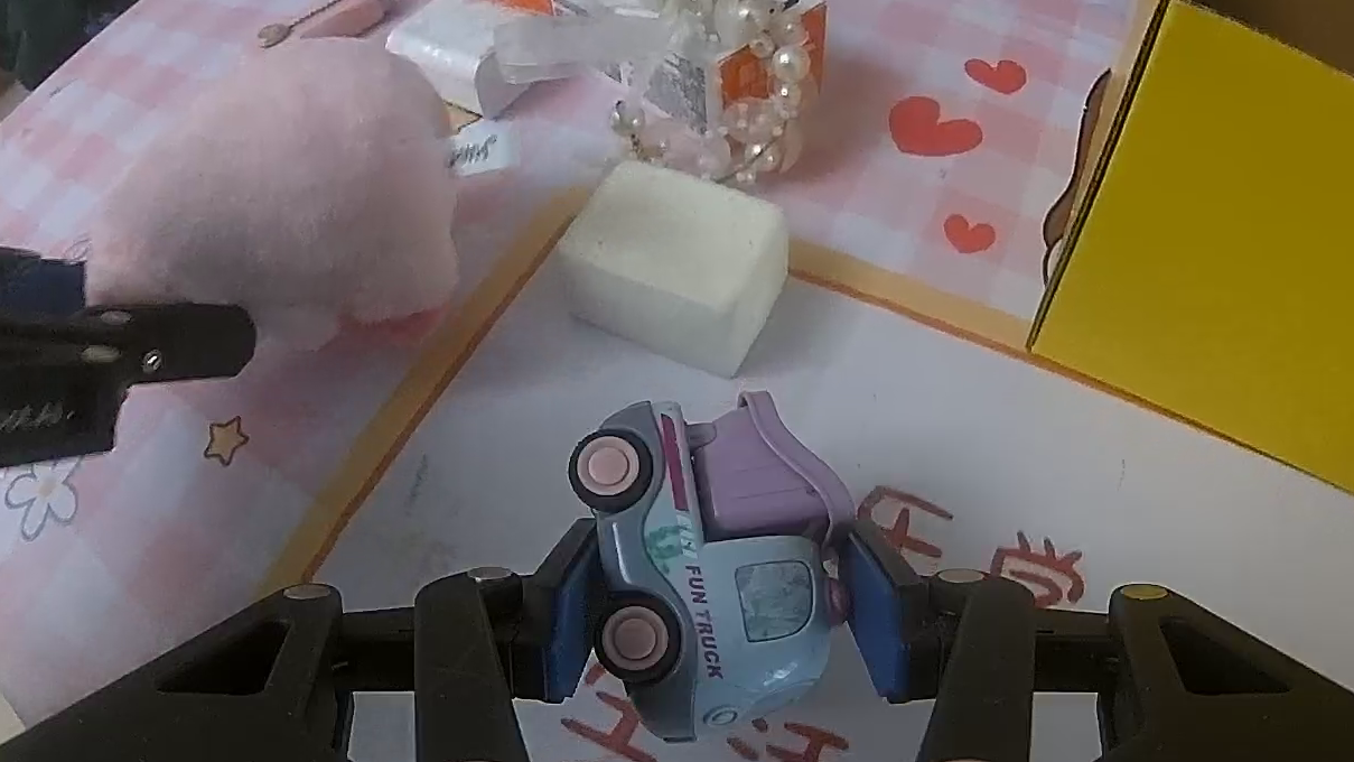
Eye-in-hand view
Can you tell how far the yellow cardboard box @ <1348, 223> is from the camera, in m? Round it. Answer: About 0.14m
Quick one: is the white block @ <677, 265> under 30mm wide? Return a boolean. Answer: False
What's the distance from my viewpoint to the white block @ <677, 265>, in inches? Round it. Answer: About 8in
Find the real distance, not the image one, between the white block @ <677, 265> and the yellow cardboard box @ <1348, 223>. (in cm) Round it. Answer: About 16cm
